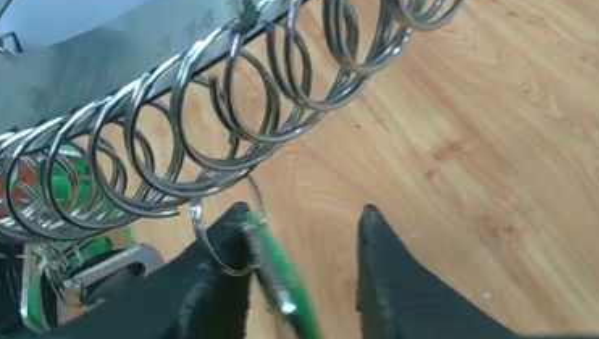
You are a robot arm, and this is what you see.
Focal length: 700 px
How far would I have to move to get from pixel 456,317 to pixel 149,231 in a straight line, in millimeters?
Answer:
453 millimeters.
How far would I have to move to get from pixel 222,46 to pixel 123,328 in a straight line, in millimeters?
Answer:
36 millimeters.
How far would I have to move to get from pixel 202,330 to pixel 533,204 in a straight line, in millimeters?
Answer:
447 millimeters.
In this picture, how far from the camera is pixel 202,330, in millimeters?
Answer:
90 millimeters.
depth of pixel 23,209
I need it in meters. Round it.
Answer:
0.11 meters.
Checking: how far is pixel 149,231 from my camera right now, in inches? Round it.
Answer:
21 inches.
